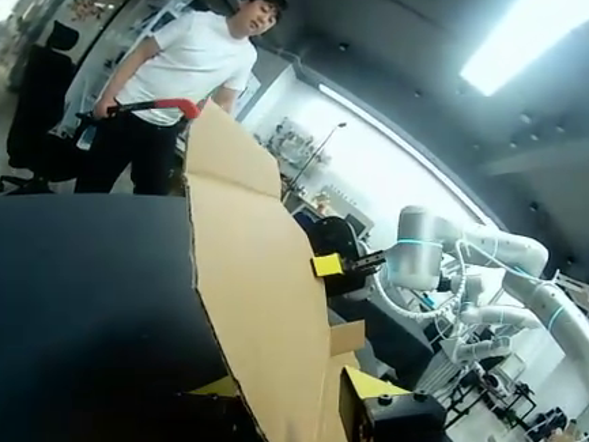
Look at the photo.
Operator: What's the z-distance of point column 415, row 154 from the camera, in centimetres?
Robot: Its depth is about 423.8cm.
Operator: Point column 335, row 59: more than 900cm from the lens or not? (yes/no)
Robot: no
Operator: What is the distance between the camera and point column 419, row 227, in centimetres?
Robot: I'd estimate 62.3cm.
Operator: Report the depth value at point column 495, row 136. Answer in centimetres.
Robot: Roughly 327.8cm.
